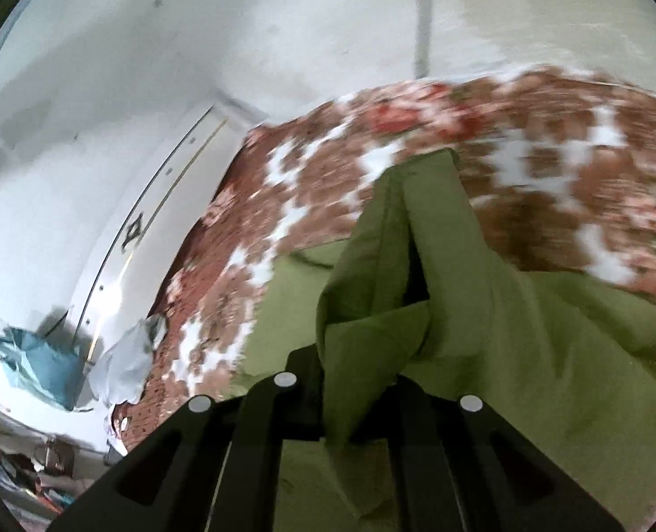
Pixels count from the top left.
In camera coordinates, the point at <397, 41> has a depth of 431 millimeters.
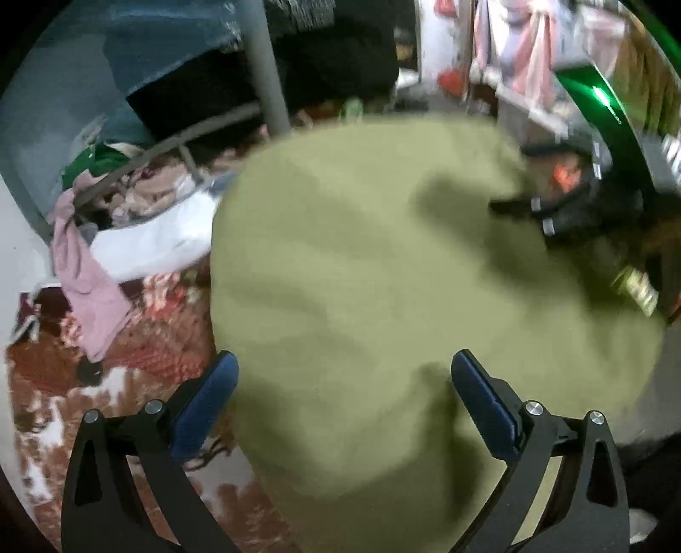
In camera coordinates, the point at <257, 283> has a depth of 146 millimeters.
